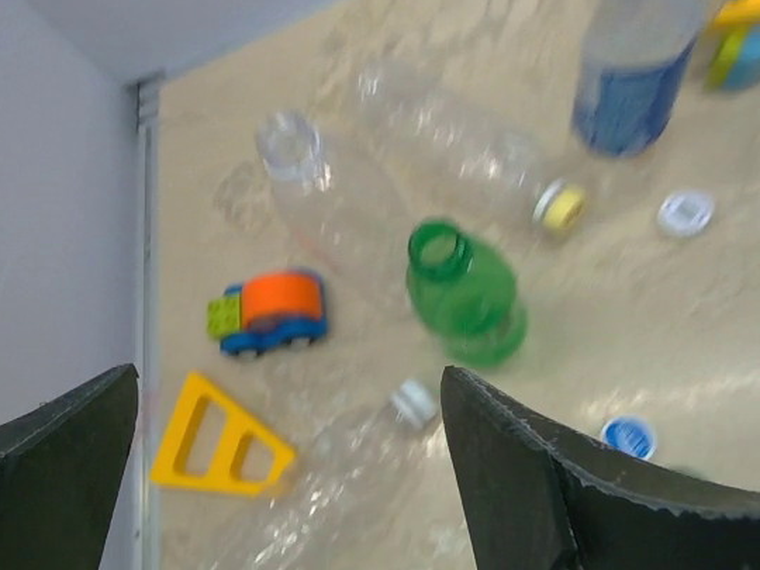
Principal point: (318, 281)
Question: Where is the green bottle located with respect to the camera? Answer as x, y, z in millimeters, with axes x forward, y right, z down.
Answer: (275, 71, 1)

